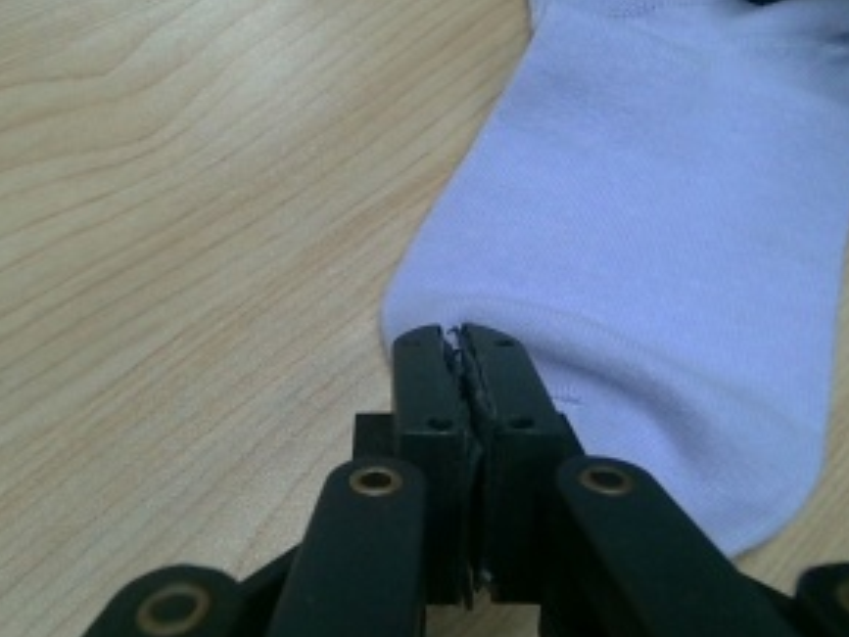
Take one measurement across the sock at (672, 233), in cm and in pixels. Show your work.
True size ≈ 8.4 cm
Endpoints: (452, 178), (840, 275)
Apparent size = √((840 - 452)² + (275 - 178)²) = 400 px
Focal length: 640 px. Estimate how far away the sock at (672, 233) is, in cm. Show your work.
Depth = focal length · true size / apparent size = 640 · 8.4 / 400 = 13.4 cm
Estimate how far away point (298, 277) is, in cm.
12.7
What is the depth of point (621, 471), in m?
0.071
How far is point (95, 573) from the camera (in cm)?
10.0
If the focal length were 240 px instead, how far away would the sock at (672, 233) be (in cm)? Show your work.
Depth = focal length · true size / apparent size = 240 · 8.4 / 400 = 5.0 cm
